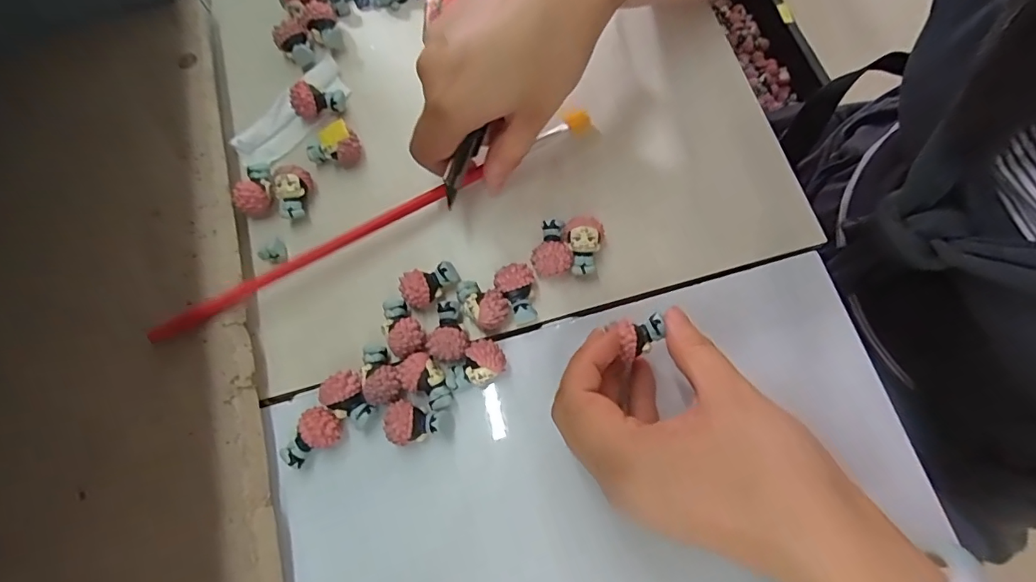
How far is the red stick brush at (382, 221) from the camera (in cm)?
25.7
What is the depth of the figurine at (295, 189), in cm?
27.3
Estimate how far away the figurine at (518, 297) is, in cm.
24.8
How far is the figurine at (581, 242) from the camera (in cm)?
25.2
